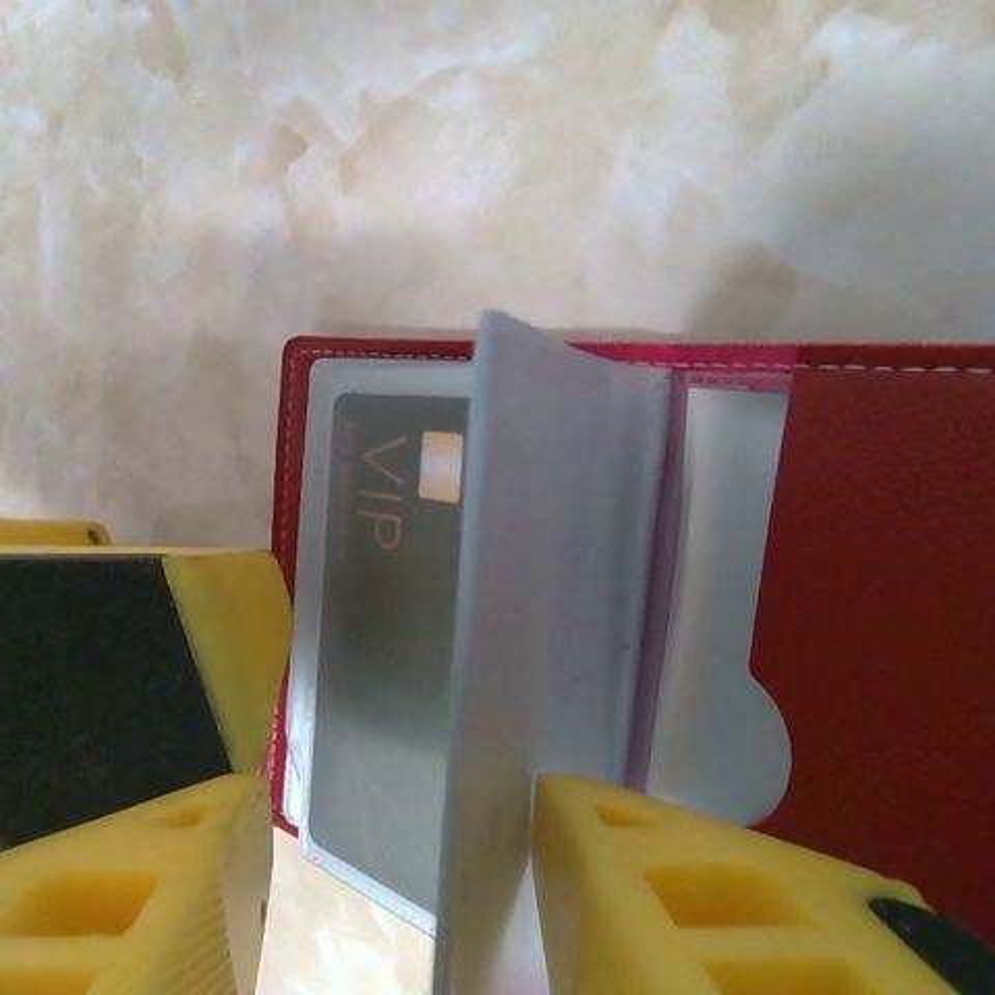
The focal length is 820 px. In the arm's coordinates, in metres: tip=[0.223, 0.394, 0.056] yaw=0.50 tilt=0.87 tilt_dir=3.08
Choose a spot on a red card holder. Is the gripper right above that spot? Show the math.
Red card holder: pixel (906, 633)
Going straight down, the gripper lands at: (573, 744)
Gap right in the image ≈ 0.041 m
Gap up in the image ≈ 0.021 m
Image right, in the arm's axes = (cos(yaw), sin(yaw)) = (cos(0.50), sin(0.50)) = (0.878, 0.479)
Image up, in the arm's axes = (-sin(yaw), cos(yaw)) = (-0.479, 0.878)
Move = gap right * image right + gap up * image up = 0.041 * (0.878, 0.479) + 0.021 * (-0.479, 0.878) = (0.026, 0.038) m
New position = tip + move = (0.223, 0.394) + (0.026, 0.038) = (0.249, 0.432) m
Length of the move = sqrt(0.026^2 + 0.038^2) = 0.046 m
Lined up (within 0.02 m)? 0.046 >= 0.02, so no
